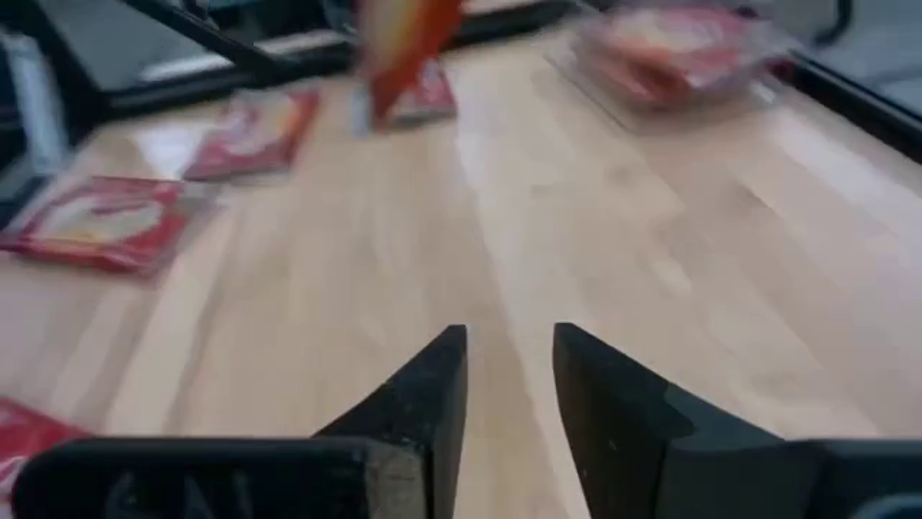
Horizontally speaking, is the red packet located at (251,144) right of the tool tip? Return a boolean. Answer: false
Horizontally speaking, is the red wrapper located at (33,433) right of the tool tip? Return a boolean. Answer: false
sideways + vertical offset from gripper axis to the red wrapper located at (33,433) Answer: 23.7 cm left, then 11.4 cm down
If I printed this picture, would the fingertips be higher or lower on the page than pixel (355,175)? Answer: lower
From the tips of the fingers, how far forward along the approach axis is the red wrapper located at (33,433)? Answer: 10.0 cm
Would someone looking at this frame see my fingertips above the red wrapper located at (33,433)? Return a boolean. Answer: true
